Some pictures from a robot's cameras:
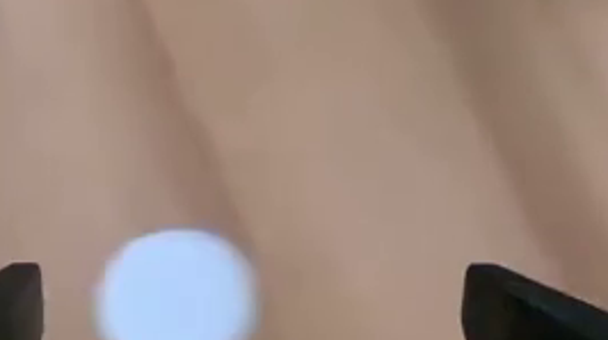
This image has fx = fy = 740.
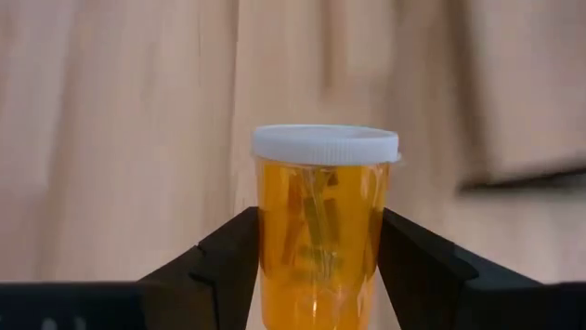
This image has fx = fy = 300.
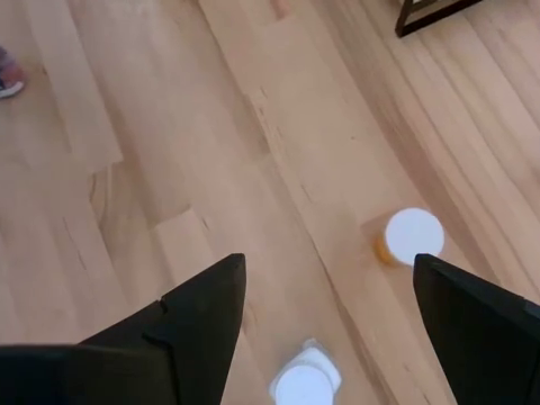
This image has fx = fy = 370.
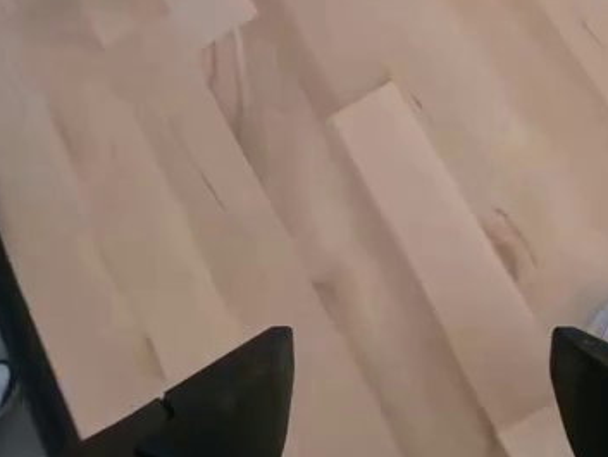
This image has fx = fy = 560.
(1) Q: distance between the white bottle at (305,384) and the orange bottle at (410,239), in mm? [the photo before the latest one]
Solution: 130
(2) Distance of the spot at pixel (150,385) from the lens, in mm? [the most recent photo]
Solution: 311
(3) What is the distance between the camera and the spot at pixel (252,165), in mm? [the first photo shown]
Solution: 326
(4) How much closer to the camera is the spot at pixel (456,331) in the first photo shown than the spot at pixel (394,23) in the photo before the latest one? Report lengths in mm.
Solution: 73
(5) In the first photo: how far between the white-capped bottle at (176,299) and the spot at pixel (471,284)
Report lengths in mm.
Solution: 129
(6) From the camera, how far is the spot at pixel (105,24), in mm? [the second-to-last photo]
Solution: 430
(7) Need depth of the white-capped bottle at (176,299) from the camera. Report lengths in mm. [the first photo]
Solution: 222
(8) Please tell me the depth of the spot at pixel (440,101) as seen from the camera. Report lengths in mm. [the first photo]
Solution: 333
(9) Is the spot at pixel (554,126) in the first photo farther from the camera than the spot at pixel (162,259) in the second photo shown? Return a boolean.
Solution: true
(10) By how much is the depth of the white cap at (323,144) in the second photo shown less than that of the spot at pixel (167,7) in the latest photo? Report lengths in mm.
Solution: 282
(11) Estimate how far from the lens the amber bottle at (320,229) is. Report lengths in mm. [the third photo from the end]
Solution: 82
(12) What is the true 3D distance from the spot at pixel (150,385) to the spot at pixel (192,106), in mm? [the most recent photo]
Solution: 159
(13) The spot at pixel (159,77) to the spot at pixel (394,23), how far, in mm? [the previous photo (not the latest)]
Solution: 264
